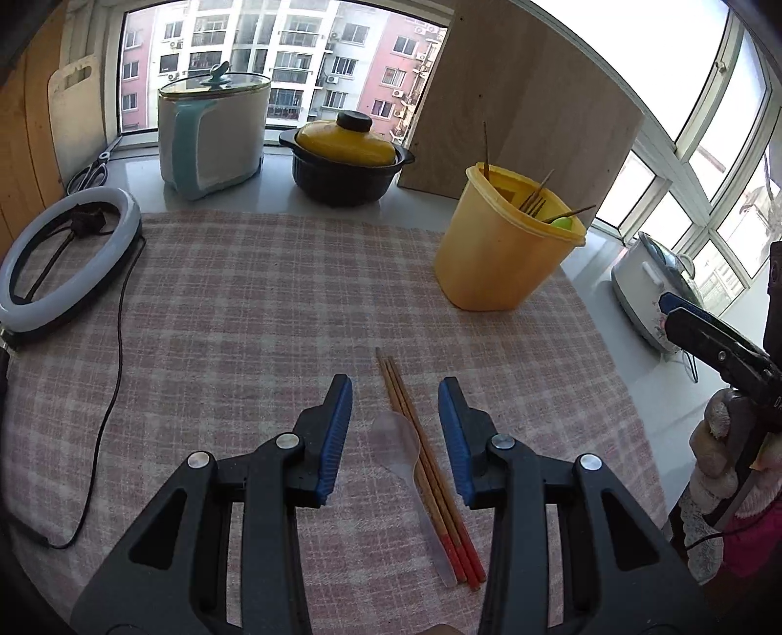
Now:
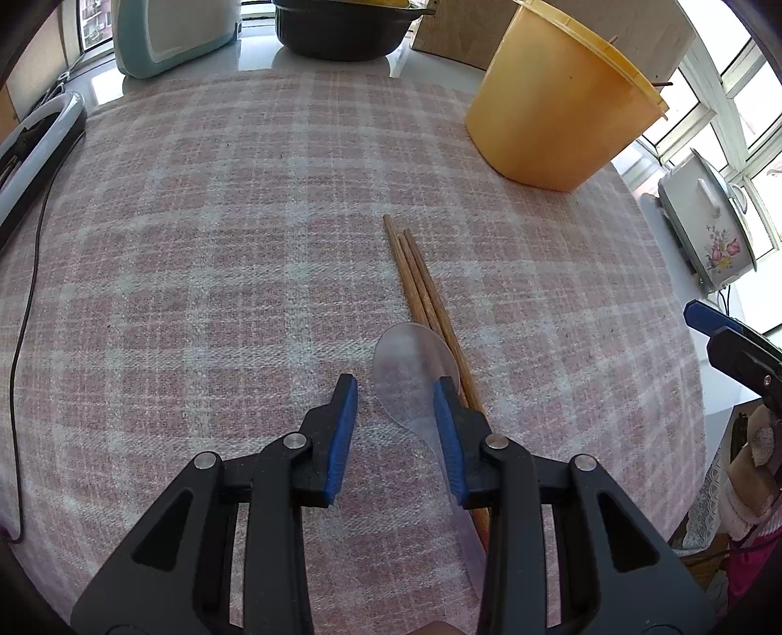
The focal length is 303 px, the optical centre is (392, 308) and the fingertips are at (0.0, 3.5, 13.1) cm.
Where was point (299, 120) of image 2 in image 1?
[318, 271]
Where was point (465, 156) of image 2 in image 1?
[431, 295]
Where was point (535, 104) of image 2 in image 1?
[477, 261]
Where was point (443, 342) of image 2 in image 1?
[411, 424]
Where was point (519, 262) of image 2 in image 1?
[464, 371]
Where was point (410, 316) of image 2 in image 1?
[392, 408]
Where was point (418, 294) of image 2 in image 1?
[396, 395]
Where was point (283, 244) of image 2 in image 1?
[317, 364]
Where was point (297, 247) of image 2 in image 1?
[325, 367]
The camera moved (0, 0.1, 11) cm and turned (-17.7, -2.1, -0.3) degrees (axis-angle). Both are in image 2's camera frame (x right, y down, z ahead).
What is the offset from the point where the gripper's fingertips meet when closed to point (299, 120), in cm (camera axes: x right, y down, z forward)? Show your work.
In image 1: (318, 271)
Lens distortion: too large to triangulate
Depth ≈ 18.0 cm
Right of the camera ≈ -6.7 cm
Down from the camera ≈ -13.6 cm
Offset = (right, down, depth) − fingertips = (-6.7, -13.6, 18.0) − (0.0, 3.5, 13.1) = (-6.7, -17.1, 4.9) cm
Between the fingers? no
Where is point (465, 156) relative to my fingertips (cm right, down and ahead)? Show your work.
In image 1: (431, 295)
Lens distortion: too large to triangulate
Depth ≈ 21.2 cm
Right of the camera ≈ 5.7 cm
Down from the camera ≈ -12.1 cm
Offset = (right, down, depth) − fingertips = (5.7, -12.1, 21.2) − (0.0, 3.5, 13.1) = (5.7, -15.6, 8.1) cm
Between the fingers? no
